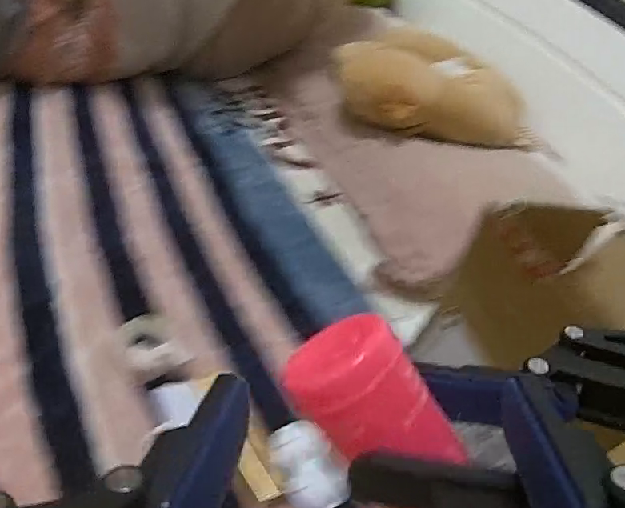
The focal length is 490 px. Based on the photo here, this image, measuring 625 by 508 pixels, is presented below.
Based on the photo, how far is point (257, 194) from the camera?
50.8 centimetres

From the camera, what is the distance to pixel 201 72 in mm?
645

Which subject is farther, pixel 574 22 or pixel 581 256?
pixel 574 22

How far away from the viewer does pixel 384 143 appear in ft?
1.86

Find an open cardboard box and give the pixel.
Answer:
[578, 273]

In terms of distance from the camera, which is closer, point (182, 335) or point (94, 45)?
point (182, 335)

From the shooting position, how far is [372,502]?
0.375 ft

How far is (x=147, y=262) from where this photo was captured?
0.37 meters

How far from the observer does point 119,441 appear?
25.4 centimetres

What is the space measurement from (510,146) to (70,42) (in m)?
0.60

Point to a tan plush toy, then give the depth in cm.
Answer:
(426, 97), 55.3 cm

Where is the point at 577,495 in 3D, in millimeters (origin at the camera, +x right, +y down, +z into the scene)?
(47, 45, 73)

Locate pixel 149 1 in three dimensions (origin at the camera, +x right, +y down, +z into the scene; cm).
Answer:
(-18.8, -27.5, 47.0)

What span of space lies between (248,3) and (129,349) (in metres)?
0.45

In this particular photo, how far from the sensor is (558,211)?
0.31m

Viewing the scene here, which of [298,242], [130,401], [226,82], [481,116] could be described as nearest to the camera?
[130,401]

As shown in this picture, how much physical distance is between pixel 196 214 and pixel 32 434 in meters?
0.26

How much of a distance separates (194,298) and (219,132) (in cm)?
27.9

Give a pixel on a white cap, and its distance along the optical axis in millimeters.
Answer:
[310, 469], 278 millimeters

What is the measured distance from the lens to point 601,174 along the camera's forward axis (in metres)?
0.70
